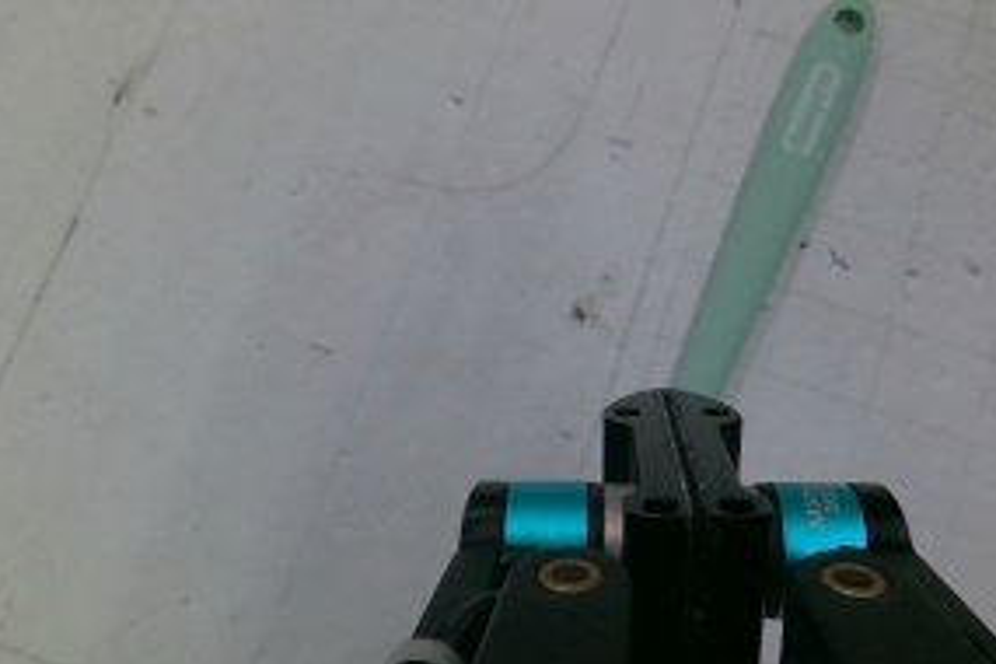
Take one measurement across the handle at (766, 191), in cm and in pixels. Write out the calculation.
Actual size ≈ 1.6 cm
Endpoints: (742, 181), (810, 210)
Size in the image = sqrt((810 - 742)^2 + (210 - 181)^2) = 74 px
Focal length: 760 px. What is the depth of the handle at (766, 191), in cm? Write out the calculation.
Depth = focal length * actual size / size in the image = 760 * 1.6 / 74 = 16.4 cm
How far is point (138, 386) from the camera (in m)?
0.16
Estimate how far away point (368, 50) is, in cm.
17.7
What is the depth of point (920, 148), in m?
0.17
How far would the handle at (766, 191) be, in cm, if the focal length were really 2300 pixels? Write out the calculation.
Depth = focal length * actual size / size in the image = 2300 * 1.6 / 74 = 49.7 cm
